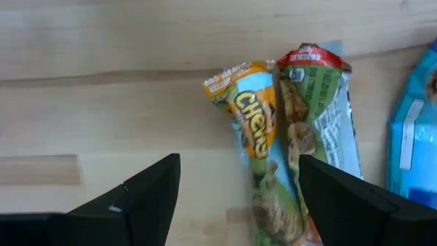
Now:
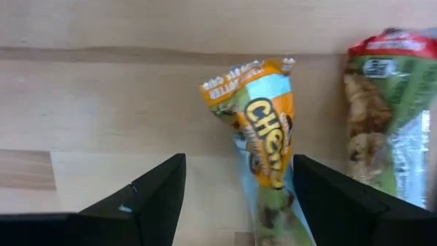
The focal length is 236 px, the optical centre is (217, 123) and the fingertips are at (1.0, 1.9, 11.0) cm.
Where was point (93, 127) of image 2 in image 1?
[110, 132]
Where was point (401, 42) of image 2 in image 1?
[307, 55]
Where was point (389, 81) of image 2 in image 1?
[303, 84]
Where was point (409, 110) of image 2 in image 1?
[318, 103]
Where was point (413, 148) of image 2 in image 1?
[335, 131]
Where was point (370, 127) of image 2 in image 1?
[296, 118]
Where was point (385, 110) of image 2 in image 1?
[303, 105]
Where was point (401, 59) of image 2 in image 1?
[308, 67]
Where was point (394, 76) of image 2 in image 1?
[305, 80]
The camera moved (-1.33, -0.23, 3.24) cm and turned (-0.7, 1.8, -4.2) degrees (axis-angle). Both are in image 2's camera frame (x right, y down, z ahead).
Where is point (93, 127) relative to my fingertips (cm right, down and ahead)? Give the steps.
Same point in image 1: (110, 132)
Lens distortion: small
Corrected for the turn = (110, 132) rotated by (0.7, -1.8, 4.2) degrees = (101, 121)
Parallax in x = 101 − 93 = 8 px, too small to triangulate
Estimated depth ≈ 11.4 cm
Right of the camera = (x − centre x) × depth / focal length = (93 − 217) × 11.4 / 236 = -6.0 cm
Down from the camera = (y − centre y) × depth / focal length = (127 − 123) × 11.4 / 236 = 0.2 cm
Offset = (right, down, depth) − fingertips = (-6.0, 0.2, 11.4) − (1.0, 1.9, 11.0) = (-7.0, -1.7, 0.4) cm
Is that point where the fingertips would close? no
